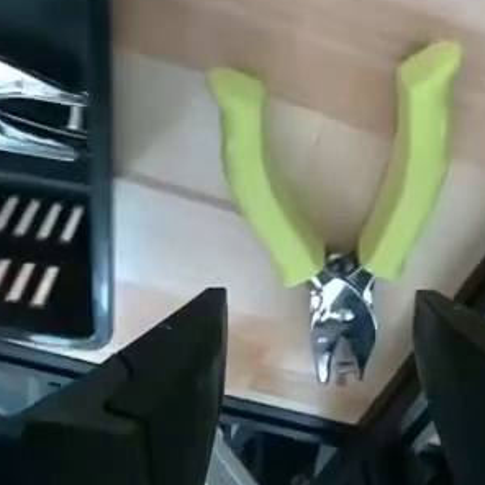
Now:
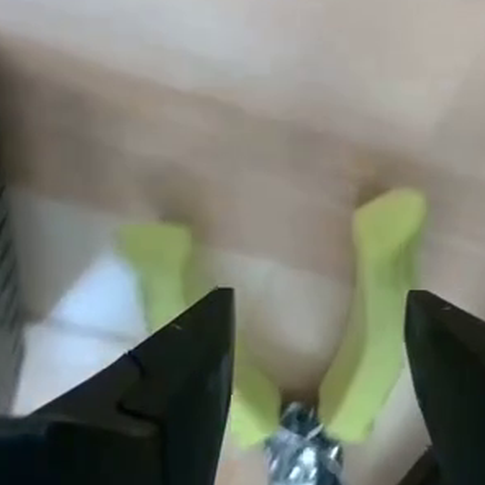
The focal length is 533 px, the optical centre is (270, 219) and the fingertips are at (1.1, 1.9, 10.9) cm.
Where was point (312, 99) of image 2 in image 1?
out of view
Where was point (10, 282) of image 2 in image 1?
[111, 131]
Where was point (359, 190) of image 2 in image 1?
[404, 47]
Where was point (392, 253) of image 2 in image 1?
[435, 92]
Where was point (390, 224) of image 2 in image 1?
[432, 69]
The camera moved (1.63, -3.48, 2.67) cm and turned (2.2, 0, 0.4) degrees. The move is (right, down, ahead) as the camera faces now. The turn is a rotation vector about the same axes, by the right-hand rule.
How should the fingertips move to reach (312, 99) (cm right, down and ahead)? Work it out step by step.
Match in image 1: out of view, so can't triangulate
Depth ≈ 10.8 cm
Right of the camera = (x − centre x) × depth ÷ focal length = (312 − 270) × 10.8 ÷ 533 = 0.9 cm
Down from the camera = (y − centre y) × depth ÷ focal length = (99 − 219) × 10.8 ÷ 533 = -2.4 cm
From the fingertips = (right, down, depth) − fingertips = (0.9, -2.4, 10.8) − (1.1, 1.9, 10.9) = (-0.2, -4.3, -0.1) cm
If I closed now, would that point be between the fingertips? no
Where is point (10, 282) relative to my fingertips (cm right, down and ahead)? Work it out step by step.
Match in image 1: (111, 131)
Lens distortion: small
Corrected for the turn = (111, 131) rotated by (-2.2, 0, -0.4) degrees = (111, 153)
Shift in y = 153 − 282 = -129 px
Pixels from centre = 153 − 219 = -66 px
Depth = (focal length × move down − pixels from centre × move ahead) ÷ shift = (533 × (-3.48) − (-66) × 2.67) ÷ (-129) = (-1854.84 − (-176.22)) ÷ (-129) = -1678.62 ÷ (-129) = 13.0 cm
Right of the camera = (x − centre x) × depth ÷ focal length = (10 − 270) × 13.0 ÷ 533 = -6.3 cm
Down from the camera = (y − centre y) × depth ÷ focal length = (282 − 219) × 13.0 ÷ 533 = 1.5 cm
From the fingertips = (right, down, depth) − fingertips = (-6.3, 1.5, 13.0) − (1.1, 1.9, 10.9) = (-7.4, -0.4, 2.1) cm
If I closed now, would that point be between the fingertips? no
